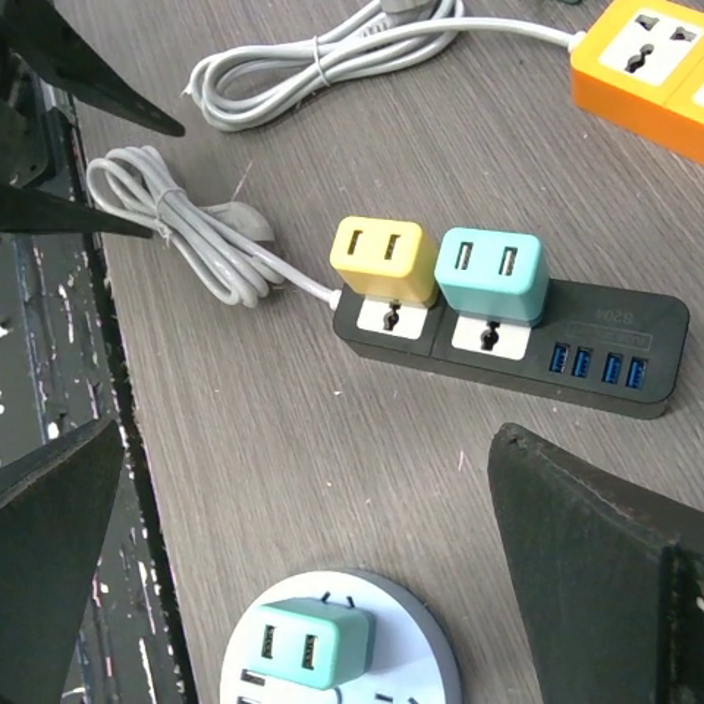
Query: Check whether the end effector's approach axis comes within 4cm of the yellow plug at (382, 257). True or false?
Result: False
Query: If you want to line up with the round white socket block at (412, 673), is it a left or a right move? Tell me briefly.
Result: Right, judging by the image.
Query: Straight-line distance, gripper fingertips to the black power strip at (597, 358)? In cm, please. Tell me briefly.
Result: Close to 17.5cm.
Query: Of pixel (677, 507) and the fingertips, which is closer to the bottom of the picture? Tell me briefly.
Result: Pixel (677, 507) is closer to the bottom edge than the fingertips.
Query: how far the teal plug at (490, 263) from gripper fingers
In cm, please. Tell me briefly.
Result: That's about 13.9cm.
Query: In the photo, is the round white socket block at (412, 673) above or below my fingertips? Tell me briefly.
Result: In the photo, the round white socket block at (412, 673) is below the fingertips.
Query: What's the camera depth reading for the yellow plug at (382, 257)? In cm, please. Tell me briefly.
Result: Somewhere near 27.5cm.
